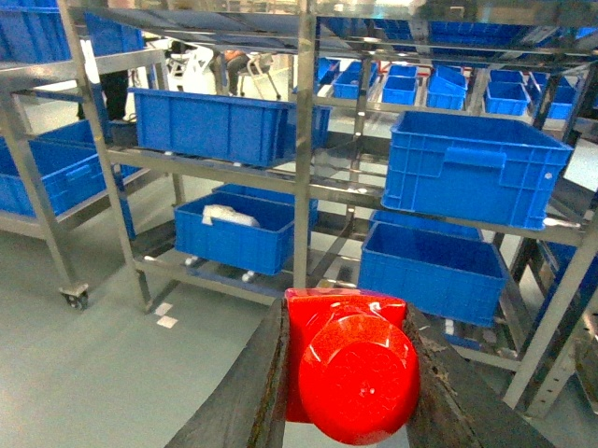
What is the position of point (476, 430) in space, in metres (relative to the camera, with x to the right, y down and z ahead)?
(0.028, 0.032, 0.061)

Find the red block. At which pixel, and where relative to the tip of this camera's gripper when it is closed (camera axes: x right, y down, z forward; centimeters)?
(351,368), offset (0.1, 0.4, -2.6)

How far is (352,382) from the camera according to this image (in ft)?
0.247

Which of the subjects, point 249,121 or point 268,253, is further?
point 268,253

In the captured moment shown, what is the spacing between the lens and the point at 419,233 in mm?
1390

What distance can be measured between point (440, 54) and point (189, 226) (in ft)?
3.262

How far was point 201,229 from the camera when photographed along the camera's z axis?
52.14 inches

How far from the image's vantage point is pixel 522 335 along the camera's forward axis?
3.531ft

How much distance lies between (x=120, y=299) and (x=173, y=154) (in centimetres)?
76.5

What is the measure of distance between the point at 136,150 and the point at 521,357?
1.256 m

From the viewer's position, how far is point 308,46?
2.618 feet

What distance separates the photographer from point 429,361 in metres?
0.072

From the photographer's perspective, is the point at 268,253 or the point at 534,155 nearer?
the point at 534,155

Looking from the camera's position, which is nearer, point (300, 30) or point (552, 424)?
point (300, 30)

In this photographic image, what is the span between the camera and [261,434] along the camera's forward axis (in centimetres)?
6.6

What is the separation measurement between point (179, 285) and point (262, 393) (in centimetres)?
169.1

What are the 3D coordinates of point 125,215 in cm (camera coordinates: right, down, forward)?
(-60.0, -6.4, 127.1)

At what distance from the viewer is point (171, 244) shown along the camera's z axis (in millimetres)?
1545
